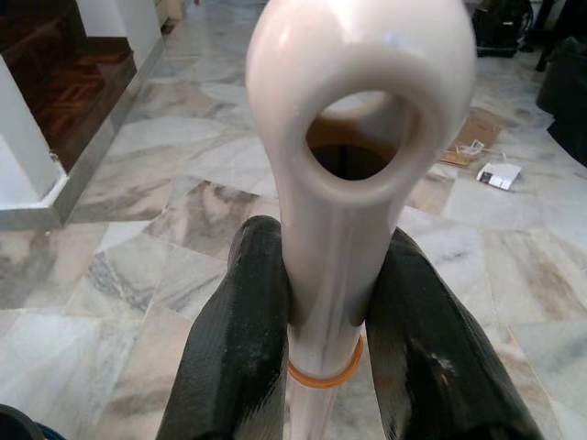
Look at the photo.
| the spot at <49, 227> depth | 115.0 cm |
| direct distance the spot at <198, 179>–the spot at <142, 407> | 77.2 cm |
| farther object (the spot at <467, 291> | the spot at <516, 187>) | the spot at <516, 187> |
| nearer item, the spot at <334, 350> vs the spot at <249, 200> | the spot at <334, 350> |
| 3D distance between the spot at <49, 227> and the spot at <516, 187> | 156.1 cm |
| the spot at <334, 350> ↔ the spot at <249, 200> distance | 117.4 cm |
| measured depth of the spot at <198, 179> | 133.7 cm |
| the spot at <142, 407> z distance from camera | 78.8 cm |
